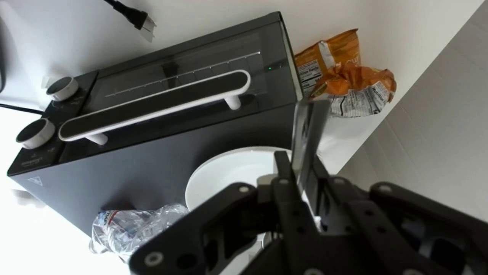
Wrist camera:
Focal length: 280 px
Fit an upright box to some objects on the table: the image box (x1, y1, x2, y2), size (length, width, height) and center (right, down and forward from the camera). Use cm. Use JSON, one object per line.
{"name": "orange snack bag", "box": [311, 63, 396, 117], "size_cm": [11.3, 7.0, 9.7], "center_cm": [15.7, -8.6, 42.4]}

